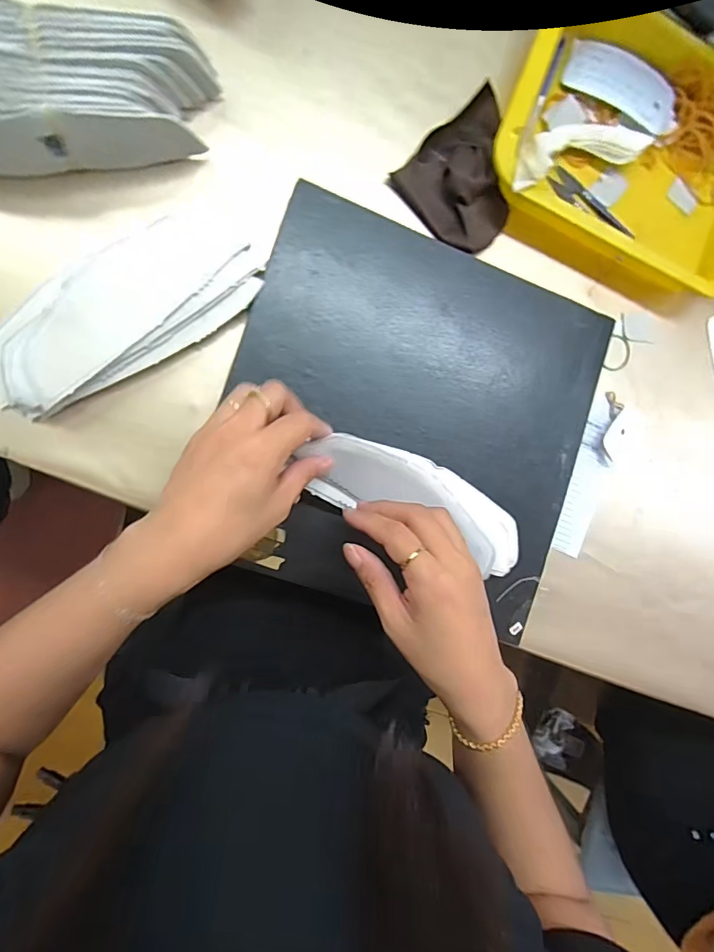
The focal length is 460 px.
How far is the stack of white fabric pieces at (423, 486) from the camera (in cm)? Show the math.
Endpoints: (301, 447), (518, 554)
Actual size ≈ 19.0 cm
Size in the image = √((518 - 301)² + (554 - 447)²) = 242 px
Distance = focal length · actual size / size in the image = 460 · 19.0 / 242 = 36.1 cm
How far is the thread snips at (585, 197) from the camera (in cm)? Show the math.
Endpoints: (552, 169), (632, 238)
Actual size ≈ 9.7 cm
Size in the image = √((632 - 552)² + (238 - 169)²) = 106 px
Distance = focal length · actual size / size in the image = 460 · 9.7 / 106 = 42.1 cm
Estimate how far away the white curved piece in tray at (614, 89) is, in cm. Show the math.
Endpoints: (569, 55), (675, 114)
Actual size ≈ 11.0 cm
Size in the image = √((675 - 569)² + (114 - 55)²) = 121 px
Distance = focal length · actual size / size in the image = 460 · 11.0 / 121 = 41.8 cm
